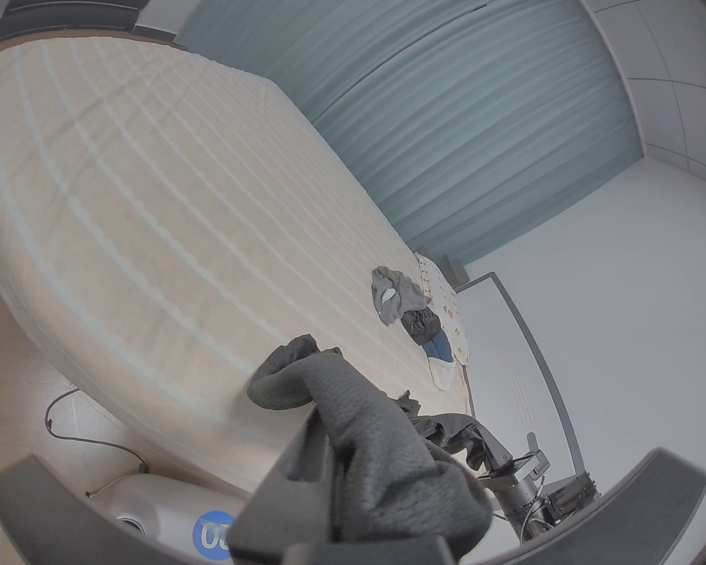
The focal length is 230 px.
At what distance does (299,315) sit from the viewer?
402mm

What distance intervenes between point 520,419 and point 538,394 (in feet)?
0.480

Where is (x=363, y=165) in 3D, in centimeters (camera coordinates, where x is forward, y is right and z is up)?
(150.8, 8.0, 84.4)

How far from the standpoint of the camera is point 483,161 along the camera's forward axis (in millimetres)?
1371

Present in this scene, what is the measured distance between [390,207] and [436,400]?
4.514ft

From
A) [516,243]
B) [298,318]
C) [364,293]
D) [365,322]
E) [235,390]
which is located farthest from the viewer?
[516,243]

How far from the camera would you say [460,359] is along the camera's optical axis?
3.851 ft

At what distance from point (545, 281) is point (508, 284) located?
0.873 ft

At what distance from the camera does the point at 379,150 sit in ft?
4.722

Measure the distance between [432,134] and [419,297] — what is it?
1256 millimetres

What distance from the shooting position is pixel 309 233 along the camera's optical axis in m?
0.557

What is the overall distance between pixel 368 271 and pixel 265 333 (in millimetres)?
481

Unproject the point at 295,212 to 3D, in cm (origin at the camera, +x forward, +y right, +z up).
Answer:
(55.2, -14.7, 18.0)

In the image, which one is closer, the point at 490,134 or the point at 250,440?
the point at 250,440

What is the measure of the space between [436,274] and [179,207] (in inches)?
54.63

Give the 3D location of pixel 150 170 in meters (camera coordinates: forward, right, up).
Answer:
(0.251, -0.318, 0.176)

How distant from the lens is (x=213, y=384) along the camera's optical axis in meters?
0.227

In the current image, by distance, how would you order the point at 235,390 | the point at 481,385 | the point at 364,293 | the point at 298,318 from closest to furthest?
the point at 235,390
the point at 298,318
the point at 364,293
the point at 481,385

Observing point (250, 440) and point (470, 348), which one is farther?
point (470, 348)

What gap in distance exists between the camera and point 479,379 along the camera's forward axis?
1.076 m

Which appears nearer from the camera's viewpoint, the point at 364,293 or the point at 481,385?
the point at 364,293

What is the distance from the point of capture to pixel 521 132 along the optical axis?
119.2 cm

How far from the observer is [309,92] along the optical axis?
1.245 meters
